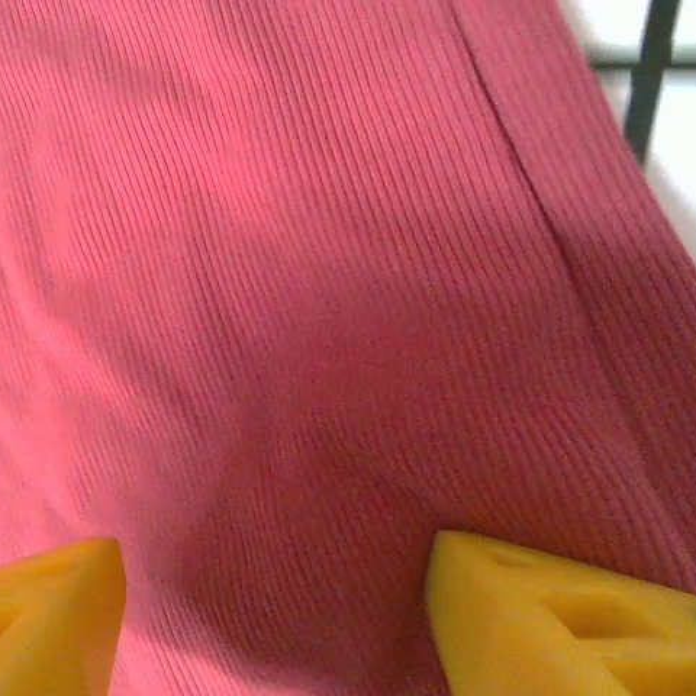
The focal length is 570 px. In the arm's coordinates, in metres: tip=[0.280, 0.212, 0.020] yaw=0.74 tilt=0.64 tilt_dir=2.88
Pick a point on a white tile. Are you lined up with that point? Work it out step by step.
White tile: pixel (689, 163)
Where the gripper would land, going straight down: (292, 553)
Offset right in the image: about 0.061 m
Offset up in the image: about 0.059 m
Image right, in the arm's axes = (cos(yaw), sin(yaw)) = (cos(0.74), sin(0.74)) = (0.738, 0.674)
Image up, in the arm's axes = (-sin(yaw), cos(yaw)) = (-0.674, 0.738)
Move = offset right * image right + offset up * image up = 0.061 * (0.738, 0.674) + 0.059 * (-0.674, 0.738) = (0.005, 0.085) m
Goal = tip + move = (0.280, 0.212) + (0.005, 0.085) = (0.285, 0.297) m
Distance to move = sqrt(0.005^2 + 0.085^2) = 0.085 m
Lined up (within 0.02 m)? 0.085 >= 0.02, so no
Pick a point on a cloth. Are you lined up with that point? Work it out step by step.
Cloth: pixel (267, 293)
Where the gripper would land, going straight down: (292, 553)
Offset right in the image: about -0.004 m
Offset up in the image: about 0.047 m
Image right, in the arm's axes = (cos(yaw), sin(yaw)) = (cos(0.74), sin(0.74)) = (0.738, 0.674)
Image up, in the arm's axes = (-sin(yaw), cos(yaw)) = (-0.674, 0.738)
Move = offset right * image right + offset up * image up = -0.004 * (0.738, 0.674) + 0.047 * (-0.674, 0.738) = (-0.035, 0.032) m
Goal = tip + move = (0.280, 0.212) + (-0.035, 0.032) = (0.245, 0.244) m
Distance to move = sqrt((-0.035)^2 + 0.032^2) = 0.047 m
Lined up (within 0.02 m)? 0.047 >= 0.02, so no
